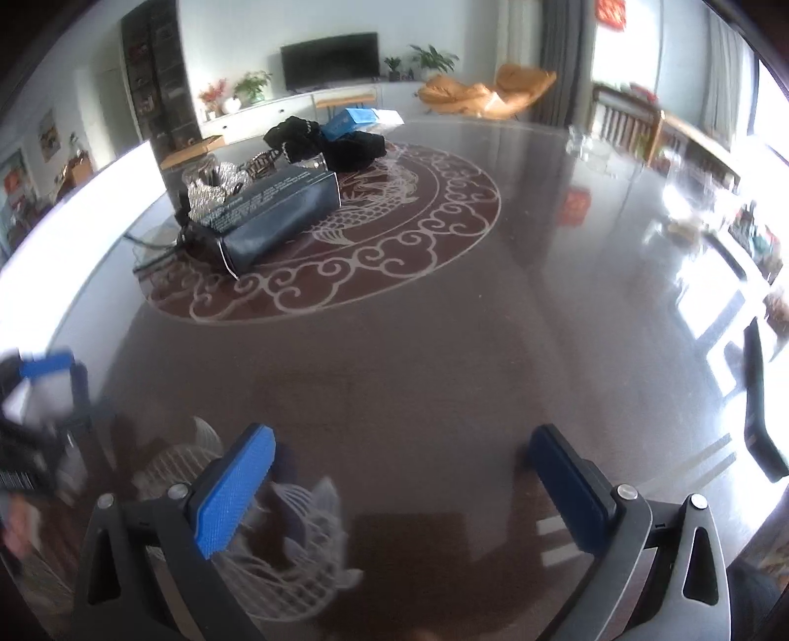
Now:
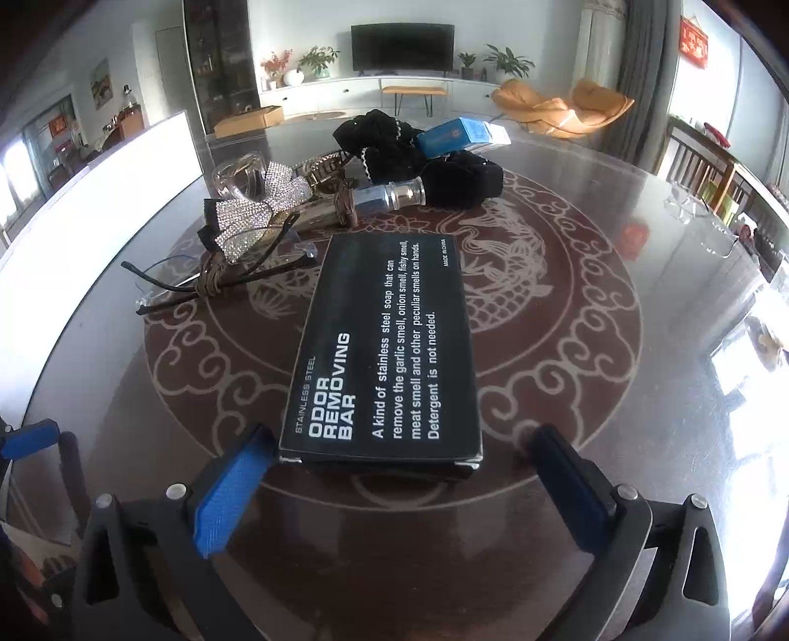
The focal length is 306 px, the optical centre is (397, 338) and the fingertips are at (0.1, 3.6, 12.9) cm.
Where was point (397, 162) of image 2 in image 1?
[307, 147]
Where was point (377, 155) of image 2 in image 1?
[293, 145]
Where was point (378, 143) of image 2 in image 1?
[294, 138]
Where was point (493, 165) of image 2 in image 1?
[376, 135]
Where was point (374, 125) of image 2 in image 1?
[290, 127]
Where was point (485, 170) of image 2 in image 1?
[369, 139]
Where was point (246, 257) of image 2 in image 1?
[213, 222]
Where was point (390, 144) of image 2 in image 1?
[302, 137]
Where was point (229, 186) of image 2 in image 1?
[194, 179]
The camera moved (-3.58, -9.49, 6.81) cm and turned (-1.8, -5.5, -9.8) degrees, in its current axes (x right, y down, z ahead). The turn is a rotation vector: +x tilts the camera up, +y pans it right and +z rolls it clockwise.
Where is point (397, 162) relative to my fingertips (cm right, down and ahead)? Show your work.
In image 1: (307, 147)
Lens distortion: too large to triangulate
Estimated depth ≈ 19.7 cm
Right of the camera ≈ -0.1 cm
Down from the camera ≈ -12.9 cm
Offset = (right, down, depth) − fingertips = (-0.1, -12.9, 19.7) − (0.1, 3.6, 12.9) = (-0.2, -16.5, 6.8) cm
Between the fingers? no
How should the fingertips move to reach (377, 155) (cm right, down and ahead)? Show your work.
In image 1: (293, 145)
Lens distortion: too large to triangulate
Estimated depth ≈ 19.4 cm
Right of the camera ≈ -1.5 cm
Down from the camera ≈ -13.4 cm
Offset = (right, down, depth) − fingertips = (-1.5, -13.4, 19.4) − (0.1, 3.6, 12.9) = (-1.6, -17.0, 6.5) cm
Between the fingers? no
